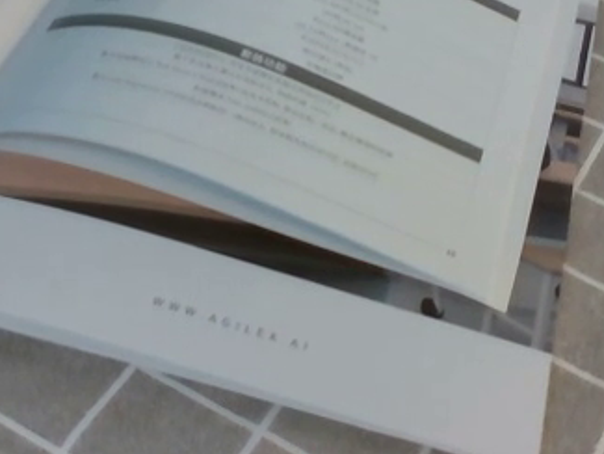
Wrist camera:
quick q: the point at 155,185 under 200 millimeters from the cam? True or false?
False.
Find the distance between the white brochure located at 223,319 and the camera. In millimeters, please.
375 millimeters.
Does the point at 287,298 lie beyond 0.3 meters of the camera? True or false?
True.
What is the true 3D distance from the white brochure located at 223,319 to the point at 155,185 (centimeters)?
5.7 centimeters.
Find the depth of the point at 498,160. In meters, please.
0.432 meters.
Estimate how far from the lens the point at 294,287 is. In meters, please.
0.386 meters.
